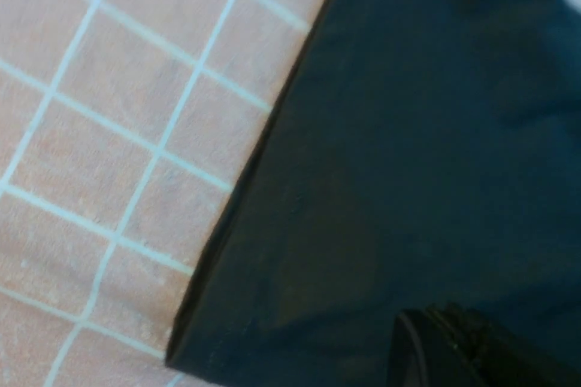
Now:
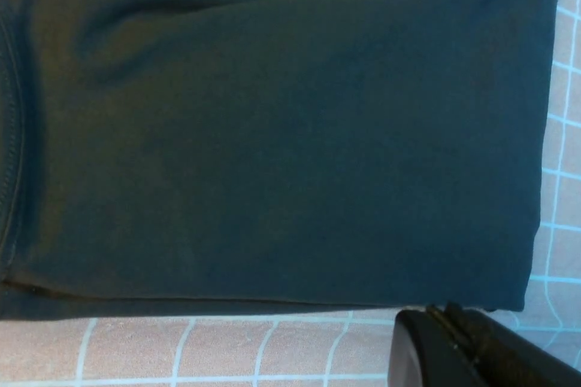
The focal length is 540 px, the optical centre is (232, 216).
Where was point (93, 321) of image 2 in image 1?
out of view
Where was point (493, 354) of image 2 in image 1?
on the gripper
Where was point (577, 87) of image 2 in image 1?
out of view
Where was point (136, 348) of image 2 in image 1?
out of view
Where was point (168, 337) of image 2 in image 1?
out of view
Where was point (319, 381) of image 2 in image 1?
out of view
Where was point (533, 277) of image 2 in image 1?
out of view
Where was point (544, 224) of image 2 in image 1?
out of view
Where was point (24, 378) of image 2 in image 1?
out of view
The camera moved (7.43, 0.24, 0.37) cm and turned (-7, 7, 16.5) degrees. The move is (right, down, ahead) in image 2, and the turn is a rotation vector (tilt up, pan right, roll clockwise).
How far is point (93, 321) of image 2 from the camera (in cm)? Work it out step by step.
Same point in image 1: out of view, so can't triangulate
Estimated depth ≈ 25.5 cm
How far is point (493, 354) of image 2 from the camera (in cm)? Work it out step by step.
Same point in image 1: it moves with the camera, so can't triangulate
Estimated depth ≈ 9.7 cm
